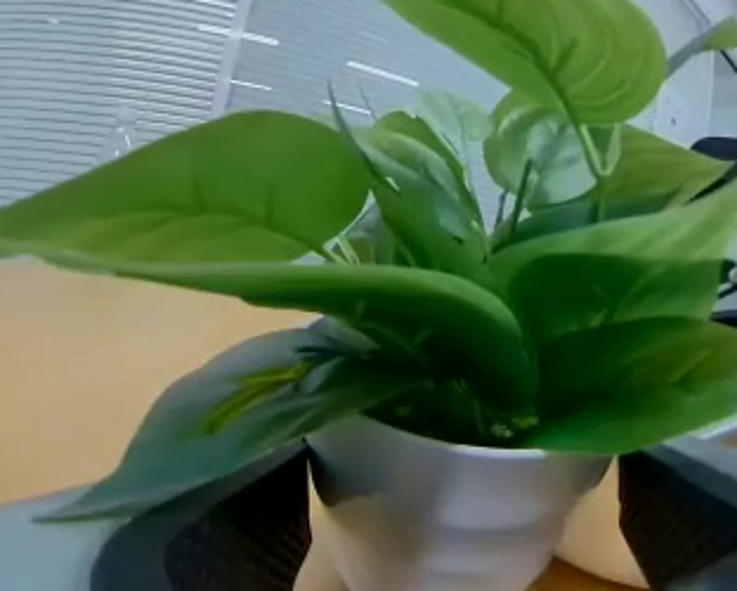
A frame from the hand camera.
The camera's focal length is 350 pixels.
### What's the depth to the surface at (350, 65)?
around 84.0 centimetres

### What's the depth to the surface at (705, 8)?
around 108.9 centimetres

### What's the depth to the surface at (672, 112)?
around 119.3 centimetres

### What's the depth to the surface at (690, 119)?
around 124.4 centimetres

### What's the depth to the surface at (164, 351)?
around 30.0 centimetres

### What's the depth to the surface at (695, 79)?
around 120.2 centimetres

